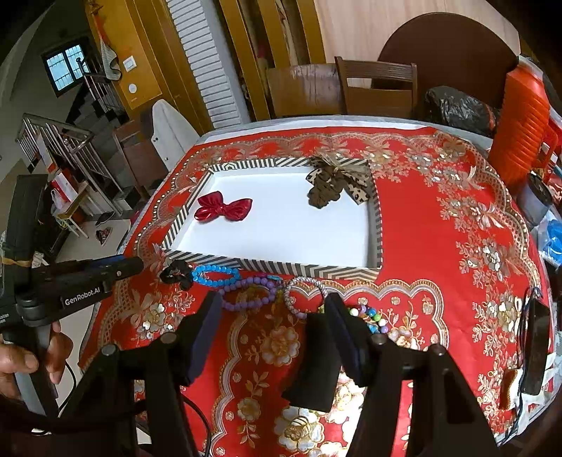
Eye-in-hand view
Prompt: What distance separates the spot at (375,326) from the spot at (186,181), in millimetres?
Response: 508

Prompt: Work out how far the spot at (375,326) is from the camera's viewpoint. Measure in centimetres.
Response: 21

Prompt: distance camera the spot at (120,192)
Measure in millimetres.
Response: 1951

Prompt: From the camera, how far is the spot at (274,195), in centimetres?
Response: 39

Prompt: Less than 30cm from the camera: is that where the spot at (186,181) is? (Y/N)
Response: N

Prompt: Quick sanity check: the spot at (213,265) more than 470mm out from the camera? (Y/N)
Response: N

